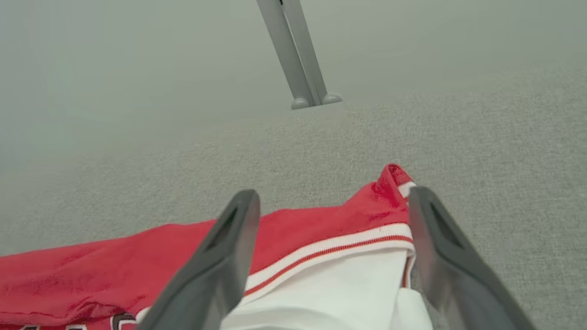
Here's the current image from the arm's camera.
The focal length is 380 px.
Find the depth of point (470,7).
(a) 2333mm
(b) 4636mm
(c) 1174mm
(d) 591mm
d
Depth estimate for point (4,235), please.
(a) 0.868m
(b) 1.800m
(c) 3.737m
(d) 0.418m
d
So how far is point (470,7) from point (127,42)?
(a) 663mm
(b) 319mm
a
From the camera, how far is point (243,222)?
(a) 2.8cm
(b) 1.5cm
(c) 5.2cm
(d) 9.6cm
d
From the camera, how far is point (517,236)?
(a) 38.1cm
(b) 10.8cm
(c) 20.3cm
c
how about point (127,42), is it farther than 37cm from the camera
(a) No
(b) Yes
b
